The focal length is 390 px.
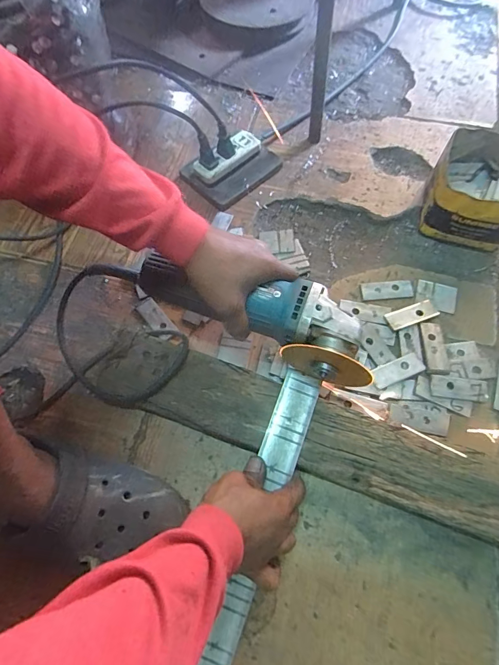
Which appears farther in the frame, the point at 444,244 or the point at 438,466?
the point at 444,244

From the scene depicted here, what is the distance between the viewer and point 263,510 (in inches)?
13.12

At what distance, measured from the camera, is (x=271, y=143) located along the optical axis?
0.631m

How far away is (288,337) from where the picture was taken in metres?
0.388

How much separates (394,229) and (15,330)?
0.546 metres

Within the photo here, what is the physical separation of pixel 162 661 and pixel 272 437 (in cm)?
22.5

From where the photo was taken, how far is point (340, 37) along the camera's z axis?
78.0 cm

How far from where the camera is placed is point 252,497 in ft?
1.110

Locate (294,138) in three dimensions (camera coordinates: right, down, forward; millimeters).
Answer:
(75, -322, 654)

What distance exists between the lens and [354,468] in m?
0.406

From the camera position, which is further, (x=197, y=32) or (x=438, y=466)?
(x=197, y=32)

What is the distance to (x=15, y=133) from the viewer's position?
0.284m

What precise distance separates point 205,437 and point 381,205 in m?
0.419

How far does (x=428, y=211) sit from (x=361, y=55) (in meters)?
0.420

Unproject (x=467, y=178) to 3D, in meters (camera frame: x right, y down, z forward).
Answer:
(0.293, -0.207, 0.528)

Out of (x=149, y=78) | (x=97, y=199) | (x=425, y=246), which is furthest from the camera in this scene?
(x=149, y=78)

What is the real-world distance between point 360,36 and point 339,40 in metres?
0.041

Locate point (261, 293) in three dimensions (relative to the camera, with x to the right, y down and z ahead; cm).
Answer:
(1.1, -3.9, 39.1)

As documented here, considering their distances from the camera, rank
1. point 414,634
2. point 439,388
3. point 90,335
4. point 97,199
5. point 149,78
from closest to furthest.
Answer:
point 97,199
point 414,634
point 439,388
point 90,335
point 149,78

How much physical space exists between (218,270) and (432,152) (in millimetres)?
469

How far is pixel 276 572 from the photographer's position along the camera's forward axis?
1.221 ft

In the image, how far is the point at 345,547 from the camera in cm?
40.5
